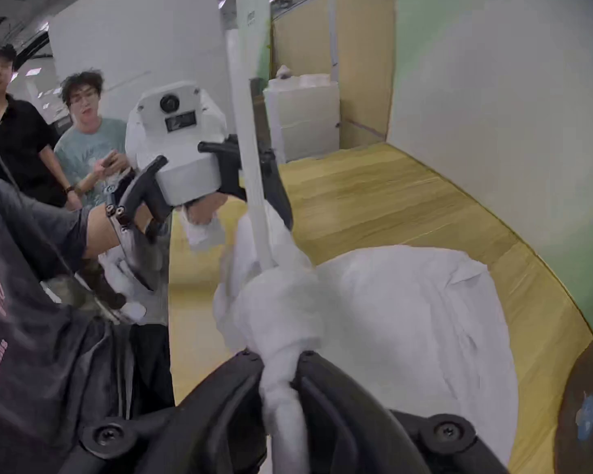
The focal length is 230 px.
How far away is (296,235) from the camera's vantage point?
1.559ft

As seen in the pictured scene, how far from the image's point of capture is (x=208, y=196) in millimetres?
267

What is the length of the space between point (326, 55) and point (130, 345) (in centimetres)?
133.3

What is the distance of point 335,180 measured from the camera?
620 millimetres

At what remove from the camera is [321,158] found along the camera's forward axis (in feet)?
2.37

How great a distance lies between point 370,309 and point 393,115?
693 millimetres

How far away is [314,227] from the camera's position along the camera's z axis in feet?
1.60

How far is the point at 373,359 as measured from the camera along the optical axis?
276 millimetres

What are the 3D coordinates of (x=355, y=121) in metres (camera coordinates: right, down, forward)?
(0.272, -0.522, 0.950)

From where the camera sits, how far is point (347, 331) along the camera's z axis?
309mm

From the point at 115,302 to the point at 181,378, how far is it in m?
1.14

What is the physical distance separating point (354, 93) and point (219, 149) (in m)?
0.95

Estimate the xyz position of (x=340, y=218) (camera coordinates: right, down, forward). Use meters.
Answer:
(0.097, -0.041, 0.504)

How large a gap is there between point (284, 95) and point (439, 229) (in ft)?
2.41

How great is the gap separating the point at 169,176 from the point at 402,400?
35.2 centimetres

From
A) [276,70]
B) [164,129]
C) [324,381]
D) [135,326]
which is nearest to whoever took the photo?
[324,381]

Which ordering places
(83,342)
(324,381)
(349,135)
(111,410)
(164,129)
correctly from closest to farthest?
(324,381)
(164,129)
(111,410)
(83,342)
(349,135)

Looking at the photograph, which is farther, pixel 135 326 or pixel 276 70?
pixel 276 70

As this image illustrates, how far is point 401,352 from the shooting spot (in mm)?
276

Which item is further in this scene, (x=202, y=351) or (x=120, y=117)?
(x=120, y=117)

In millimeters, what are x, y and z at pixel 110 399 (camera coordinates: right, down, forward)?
(-276, 247, 210)

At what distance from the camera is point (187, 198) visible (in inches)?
6.67

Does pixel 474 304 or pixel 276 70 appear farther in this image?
pixel 276 70
